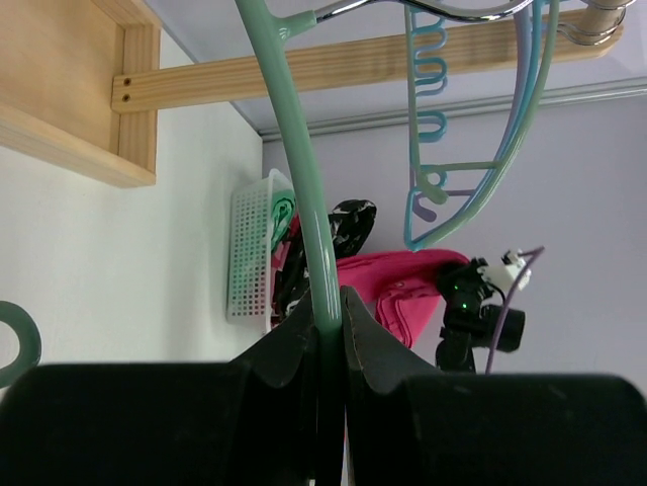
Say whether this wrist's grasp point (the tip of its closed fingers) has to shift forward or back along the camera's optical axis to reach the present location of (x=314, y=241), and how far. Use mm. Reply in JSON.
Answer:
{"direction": "back", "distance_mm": 47}

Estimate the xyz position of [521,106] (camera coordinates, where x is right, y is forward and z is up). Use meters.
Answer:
(0.172, 0.349, 0.122)

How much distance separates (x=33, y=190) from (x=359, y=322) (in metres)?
0.43

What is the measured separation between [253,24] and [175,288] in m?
0.58

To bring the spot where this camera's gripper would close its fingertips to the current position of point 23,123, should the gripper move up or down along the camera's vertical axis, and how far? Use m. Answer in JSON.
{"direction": "up", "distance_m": 0.124}

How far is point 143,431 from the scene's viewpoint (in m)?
0.03

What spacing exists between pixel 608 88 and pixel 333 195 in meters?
0.68

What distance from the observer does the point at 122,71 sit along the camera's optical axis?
530 millimetres

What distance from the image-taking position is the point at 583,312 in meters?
0.85

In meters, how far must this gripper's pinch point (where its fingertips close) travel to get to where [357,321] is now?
0.04

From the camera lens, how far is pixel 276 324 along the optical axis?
74.5cm

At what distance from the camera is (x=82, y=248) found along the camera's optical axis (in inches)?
17.82

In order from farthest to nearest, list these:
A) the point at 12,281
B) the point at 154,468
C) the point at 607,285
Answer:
the point at 607,285 → the point at 12,281 → the point at 154,468

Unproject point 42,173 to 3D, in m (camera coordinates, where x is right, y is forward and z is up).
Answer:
(-0.301, 0.411, 0.074)

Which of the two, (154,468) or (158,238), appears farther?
(158,238)

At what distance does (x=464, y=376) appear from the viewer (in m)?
0.03

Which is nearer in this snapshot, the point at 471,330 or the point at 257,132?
the point at 471,330

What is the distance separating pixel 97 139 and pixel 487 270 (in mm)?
618

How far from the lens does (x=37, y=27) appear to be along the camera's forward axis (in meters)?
0.41

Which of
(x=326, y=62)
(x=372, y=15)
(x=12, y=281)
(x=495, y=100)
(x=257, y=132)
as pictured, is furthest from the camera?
(x=257, y=132)

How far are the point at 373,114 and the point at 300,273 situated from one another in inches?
20.03

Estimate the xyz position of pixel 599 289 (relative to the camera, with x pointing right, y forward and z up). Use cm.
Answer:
(59.2, 85.2, -9.9)

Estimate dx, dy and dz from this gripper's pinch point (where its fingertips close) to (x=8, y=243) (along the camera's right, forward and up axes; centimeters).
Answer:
(-30.4, 22.0, 1.9)

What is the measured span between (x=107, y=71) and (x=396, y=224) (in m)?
0.68

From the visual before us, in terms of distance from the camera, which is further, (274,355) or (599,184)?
(599,184)

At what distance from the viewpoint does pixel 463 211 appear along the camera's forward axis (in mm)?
355

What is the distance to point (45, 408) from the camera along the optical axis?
0.03 m
